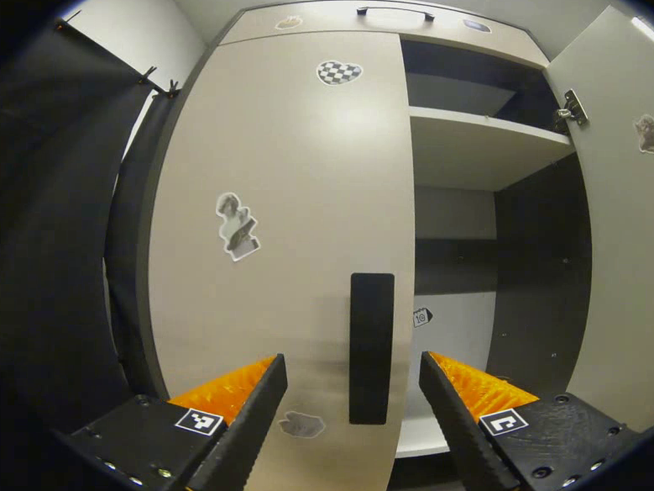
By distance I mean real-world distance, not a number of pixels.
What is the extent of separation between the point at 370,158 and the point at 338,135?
36 millimetres

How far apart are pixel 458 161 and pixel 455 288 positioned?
0.26 metres

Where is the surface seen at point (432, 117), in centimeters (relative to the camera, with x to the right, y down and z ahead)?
(9.8, -14.1, 21.8)

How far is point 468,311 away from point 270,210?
1.377ft

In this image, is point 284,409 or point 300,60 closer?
point 284,409

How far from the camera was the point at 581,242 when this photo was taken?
0.706 ft

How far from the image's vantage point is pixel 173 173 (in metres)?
0.21

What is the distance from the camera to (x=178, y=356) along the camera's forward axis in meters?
0.20

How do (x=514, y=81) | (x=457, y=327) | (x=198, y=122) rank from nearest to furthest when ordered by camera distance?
(x=198, y=122) → (x=514, y=81) → (x=457, y=327)

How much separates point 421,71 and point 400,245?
11.97 inches

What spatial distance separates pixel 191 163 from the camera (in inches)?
8.44

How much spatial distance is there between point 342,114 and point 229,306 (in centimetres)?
20.6

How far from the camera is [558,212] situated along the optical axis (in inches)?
10.22

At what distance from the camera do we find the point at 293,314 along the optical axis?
200 millimetres

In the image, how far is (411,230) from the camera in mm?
198

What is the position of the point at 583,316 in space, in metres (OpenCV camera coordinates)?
(0.301, 0.101, 0.198)

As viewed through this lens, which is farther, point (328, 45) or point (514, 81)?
point (514, 81)

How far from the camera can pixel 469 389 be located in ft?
0.29

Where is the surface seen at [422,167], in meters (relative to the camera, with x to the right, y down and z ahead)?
(0.137, -0.129, 0.357)

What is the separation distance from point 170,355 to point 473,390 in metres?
0.25

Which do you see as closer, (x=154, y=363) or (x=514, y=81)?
(x=154, y=363)

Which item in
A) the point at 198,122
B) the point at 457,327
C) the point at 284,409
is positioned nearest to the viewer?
the point at 284,409

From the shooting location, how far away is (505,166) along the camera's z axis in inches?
12.09
